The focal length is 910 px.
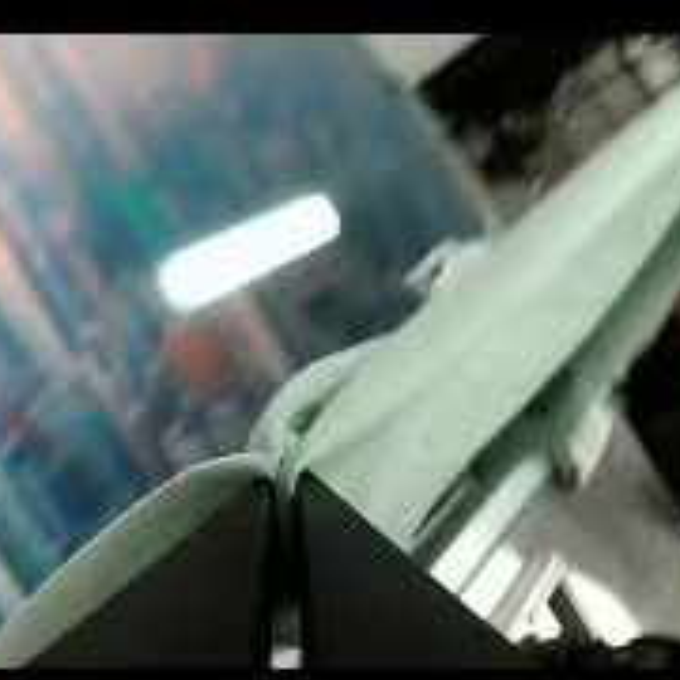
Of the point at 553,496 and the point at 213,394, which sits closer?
the point at 213,394

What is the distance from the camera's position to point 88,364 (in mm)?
658

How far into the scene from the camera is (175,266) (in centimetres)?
75.8

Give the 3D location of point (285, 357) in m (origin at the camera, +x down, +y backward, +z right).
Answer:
(0.015, -0.813, -0.049)

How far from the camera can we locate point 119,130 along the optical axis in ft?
2.53

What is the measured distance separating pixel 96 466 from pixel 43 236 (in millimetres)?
181

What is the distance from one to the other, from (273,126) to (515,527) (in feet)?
1.60

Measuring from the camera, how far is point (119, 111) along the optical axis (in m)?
0.78

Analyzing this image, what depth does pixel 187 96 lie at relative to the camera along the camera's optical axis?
0.85 meters

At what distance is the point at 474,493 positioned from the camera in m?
0.95

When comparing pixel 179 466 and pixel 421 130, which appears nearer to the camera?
pixel 179 466

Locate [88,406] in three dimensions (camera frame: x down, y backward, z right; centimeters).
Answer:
(4.8, -64.7, -18.2)

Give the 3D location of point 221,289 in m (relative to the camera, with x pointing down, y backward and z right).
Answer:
(-0.044, -0.786, -0.103)

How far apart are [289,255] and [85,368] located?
0.898ft

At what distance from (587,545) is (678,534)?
0.805 feet

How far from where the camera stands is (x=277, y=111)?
37.10 inches

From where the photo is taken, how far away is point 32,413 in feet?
2.00

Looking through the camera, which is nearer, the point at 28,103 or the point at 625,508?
the point at 28,103

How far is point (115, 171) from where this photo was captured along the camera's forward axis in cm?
74.9

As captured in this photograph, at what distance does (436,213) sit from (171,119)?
0.38m

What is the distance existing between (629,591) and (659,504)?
0.18 m
